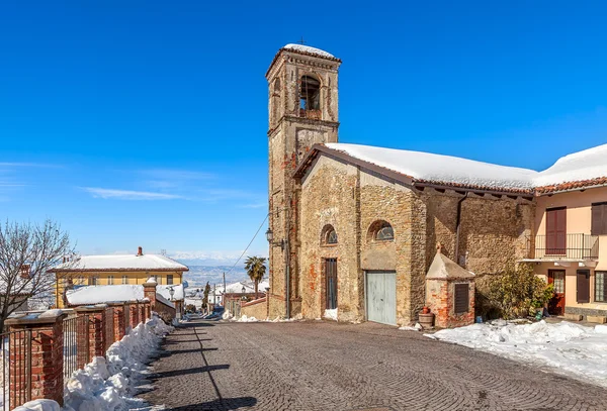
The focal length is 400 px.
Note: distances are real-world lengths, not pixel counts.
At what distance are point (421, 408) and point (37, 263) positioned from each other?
25.1 meters

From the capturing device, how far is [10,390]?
476cm

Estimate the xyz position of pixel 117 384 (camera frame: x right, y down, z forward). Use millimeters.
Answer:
(-3080, 2971, 6707)

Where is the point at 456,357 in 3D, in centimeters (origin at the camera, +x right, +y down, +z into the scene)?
(368, 367, 971)

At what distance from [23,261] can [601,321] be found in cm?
2841

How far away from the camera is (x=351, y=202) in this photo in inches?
712

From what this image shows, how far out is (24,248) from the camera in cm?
2395

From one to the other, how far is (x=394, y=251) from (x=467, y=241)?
3.06 metres

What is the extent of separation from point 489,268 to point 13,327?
1612 centimetres

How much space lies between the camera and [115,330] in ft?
31.2

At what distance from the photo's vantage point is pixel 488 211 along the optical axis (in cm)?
1667

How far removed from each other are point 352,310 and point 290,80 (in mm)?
13849

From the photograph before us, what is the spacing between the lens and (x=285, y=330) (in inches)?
605

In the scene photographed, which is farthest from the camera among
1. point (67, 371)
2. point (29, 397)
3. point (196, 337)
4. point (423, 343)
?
point (196, 337)

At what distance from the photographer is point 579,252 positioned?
1559cm

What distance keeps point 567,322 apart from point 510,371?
650cm

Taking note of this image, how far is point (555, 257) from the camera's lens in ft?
54.0

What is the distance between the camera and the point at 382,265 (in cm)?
1633

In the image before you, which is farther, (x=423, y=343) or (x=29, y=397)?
(x=423, y=343)

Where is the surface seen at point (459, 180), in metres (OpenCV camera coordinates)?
(6.17, -1.00, 15.97)

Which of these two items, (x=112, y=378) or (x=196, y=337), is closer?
(x=112, y=378)

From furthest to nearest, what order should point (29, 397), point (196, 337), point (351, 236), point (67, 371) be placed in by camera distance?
point (351, 236) → point (196, 337) → point (67, 371) → point (29, 397)
